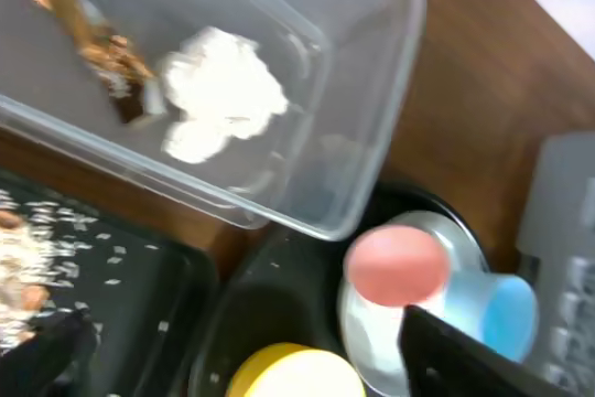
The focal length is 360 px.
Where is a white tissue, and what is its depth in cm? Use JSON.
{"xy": [223, 89], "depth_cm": 24.8}
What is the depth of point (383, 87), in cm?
24.1
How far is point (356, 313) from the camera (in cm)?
34.7
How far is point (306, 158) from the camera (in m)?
0.294
